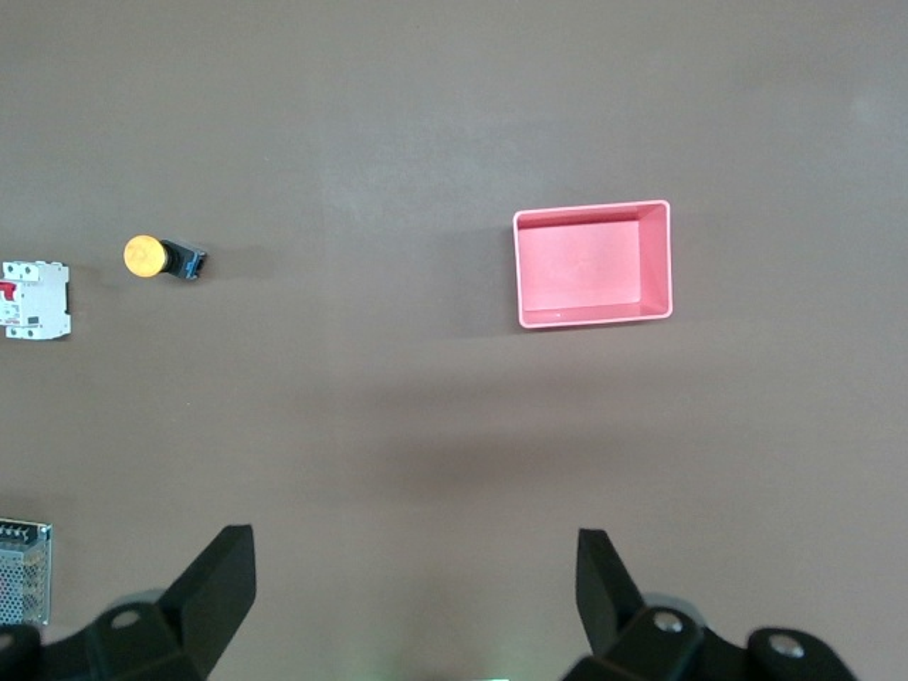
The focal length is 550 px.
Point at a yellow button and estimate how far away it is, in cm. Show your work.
Location: (146, 254)
Edges: (124, 256), (166, 256)
Size in the image = 166 - 124 = 42 px
Real size: about 3.9 cm
Depth = focal length * real size / size in the image = 550 * 3.9 / 42 = 51.1 cm
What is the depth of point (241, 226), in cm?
58.1
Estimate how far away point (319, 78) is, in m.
0.557
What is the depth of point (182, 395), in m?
0.609
